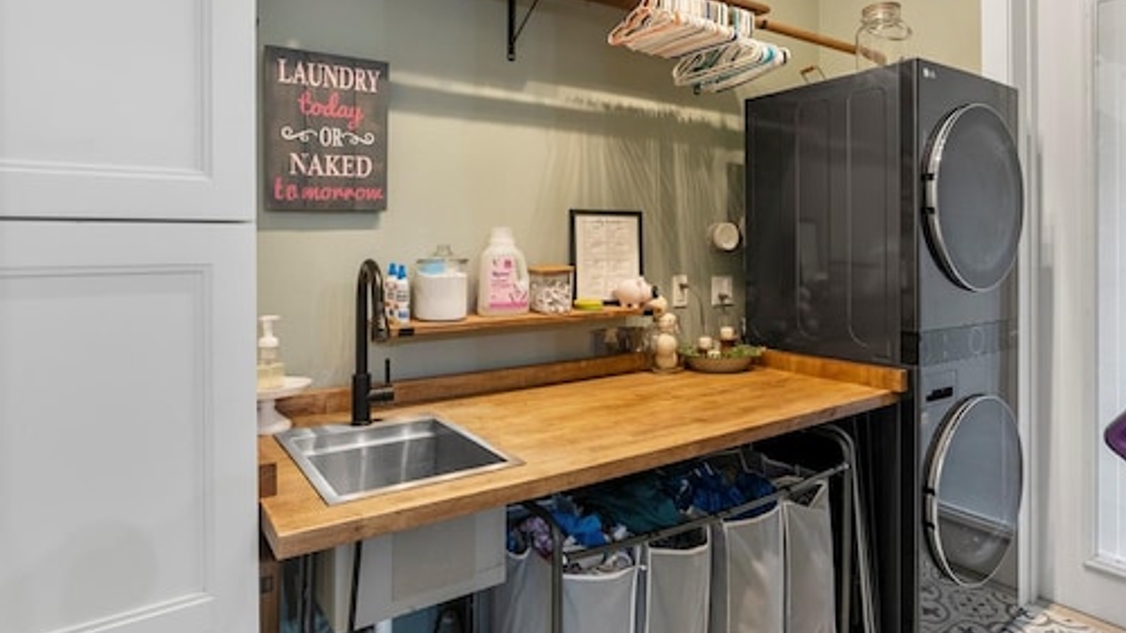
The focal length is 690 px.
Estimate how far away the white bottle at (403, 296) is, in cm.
175.8
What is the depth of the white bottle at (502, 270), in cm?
194.7
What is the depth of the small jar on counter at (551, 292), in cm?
202.1
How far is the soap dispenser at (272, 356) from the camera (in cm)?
150.2
